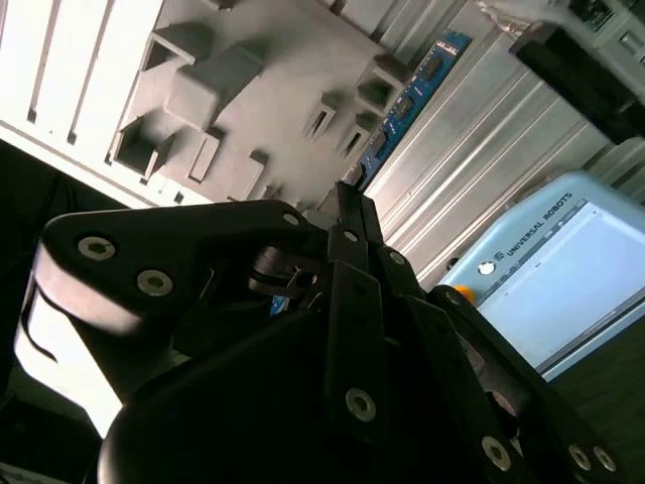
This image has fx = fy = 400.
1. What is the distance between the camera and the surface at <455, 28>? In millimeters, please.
324 millimeters
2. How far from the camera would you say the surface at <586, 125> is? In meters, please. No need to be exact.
0.36 meters
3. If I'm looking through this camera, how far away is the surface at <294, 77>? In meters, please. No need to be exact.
0.35 meters
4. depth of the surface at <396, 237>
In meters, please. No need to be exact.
0.44 meters
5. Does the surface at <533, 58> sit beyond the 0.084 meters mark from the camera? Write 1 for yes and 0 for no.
1
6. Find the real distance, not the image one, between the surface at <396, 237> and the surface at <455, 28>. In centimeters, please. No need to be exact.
21 centimeters
